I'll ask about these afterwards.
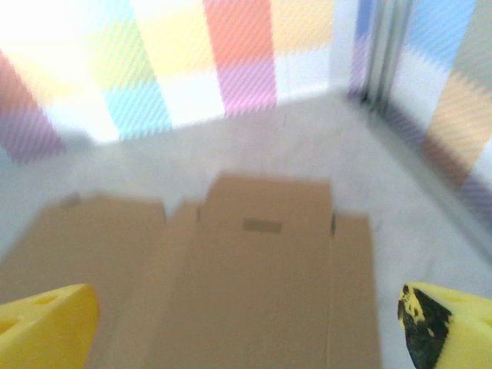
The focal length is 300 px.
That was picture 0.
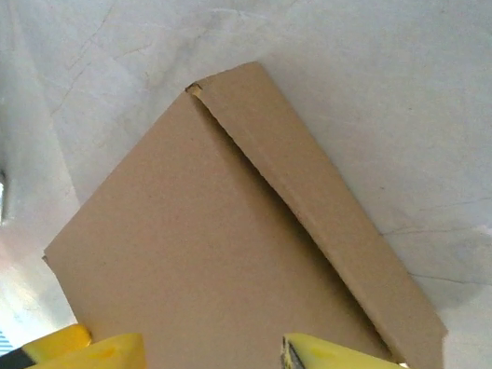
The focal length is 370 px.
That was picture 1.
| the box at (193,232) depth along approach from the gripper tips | 57 millimetres |
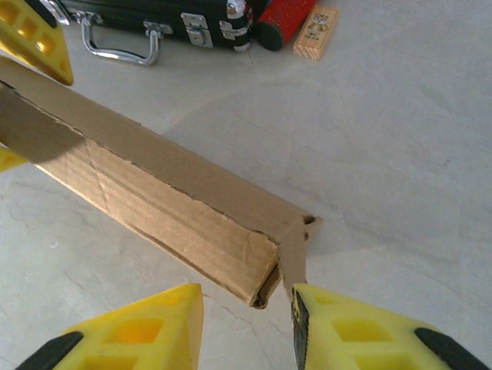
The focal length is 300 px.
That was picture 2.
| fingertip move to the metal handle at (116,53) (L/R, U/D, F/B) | left by 152 millimetres / up by 56 millimetres / forward by 318 millimetres |
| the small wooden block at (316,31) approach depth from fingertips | 290 millimetres |
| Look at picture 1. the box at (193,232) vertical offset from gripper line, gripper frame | up by 3 millimetres |
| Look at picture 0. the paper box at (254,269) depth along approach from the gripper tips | 159 millimetres |
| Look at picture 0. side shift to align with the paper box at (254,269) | right by 9 millimetres |
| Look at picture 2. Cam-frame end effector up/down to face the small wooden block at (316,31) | up |
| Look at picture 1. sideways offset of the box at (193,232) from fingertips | left by 7 millimetres |
